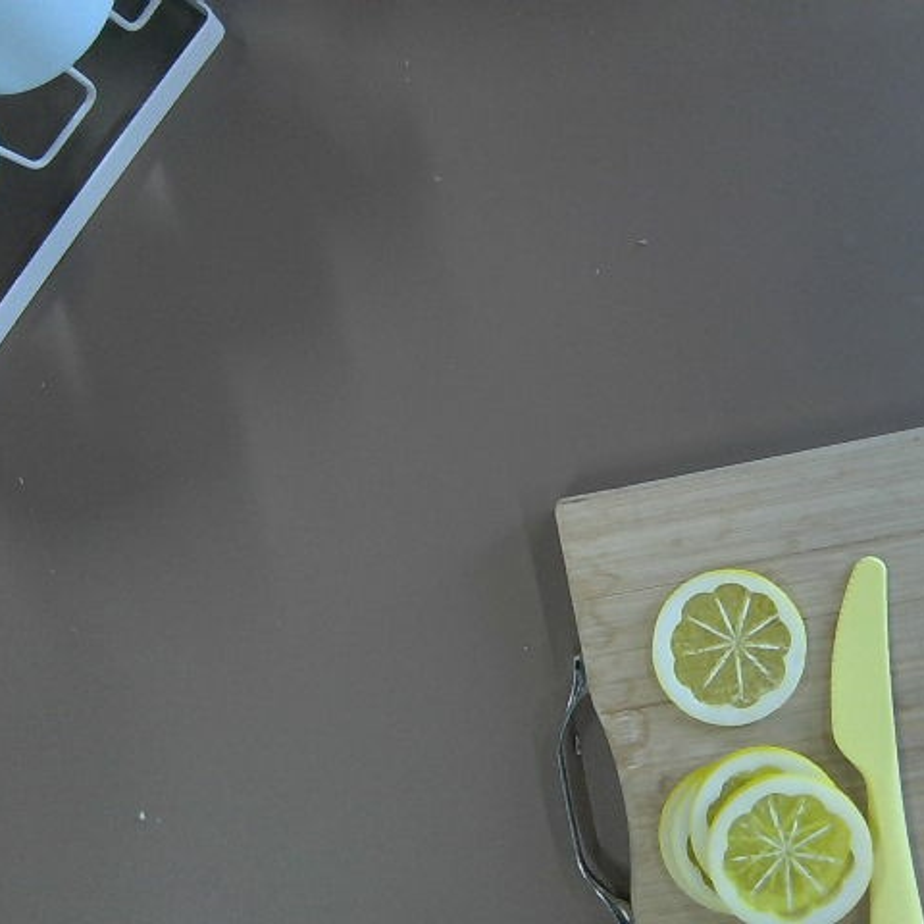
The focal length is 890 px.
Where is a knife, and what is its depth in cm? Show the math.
Pixel: (861, 697)
Edge pixels: (838, 746), (895, 740)
Size in pixels = sqrt((895 - 838)**2 + (746 - 740)**2) = 57 px
Physical size ~ 2.1 cm
Depth = focal length * physical size / size in pixels = 890 * 2.1 / 57 = 32.8 cm
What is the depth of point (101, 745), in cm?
38.4
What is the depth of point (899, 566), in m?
0.34
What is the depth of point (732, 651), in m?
0.34
